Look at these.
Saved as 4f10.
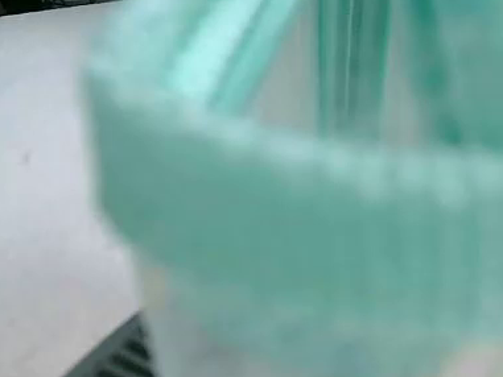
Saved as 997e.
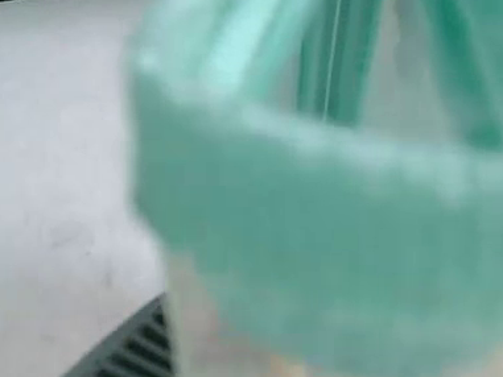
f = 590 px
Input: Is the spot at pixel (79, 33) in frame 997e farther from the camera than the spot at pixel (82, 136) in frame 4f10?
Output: yes
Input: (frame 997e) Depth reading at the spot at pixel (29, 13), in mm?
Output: 433
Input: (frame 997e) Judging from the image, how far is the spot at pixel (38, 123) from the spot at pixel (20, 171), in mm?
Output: 39
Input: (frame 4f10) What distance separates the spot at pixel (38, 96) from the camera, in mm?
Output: 387
